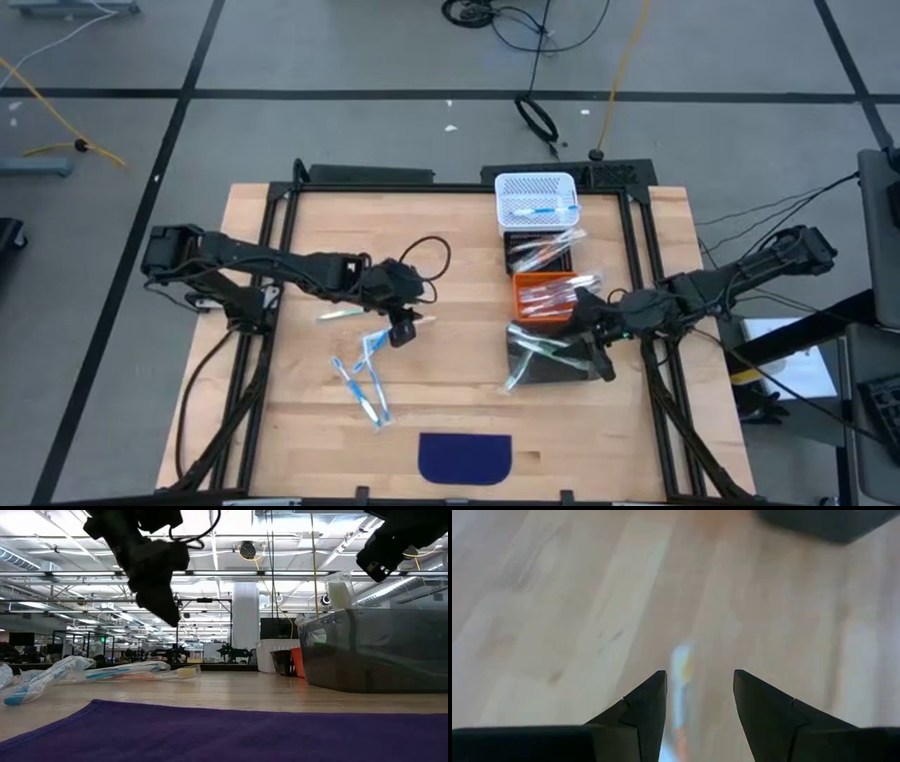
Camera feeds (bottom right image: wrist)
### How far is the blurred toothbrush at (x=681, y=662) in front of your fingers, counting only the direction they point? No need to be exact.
Approximately 9 cm.

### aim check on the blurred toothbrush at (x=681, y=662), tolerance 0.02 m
No.

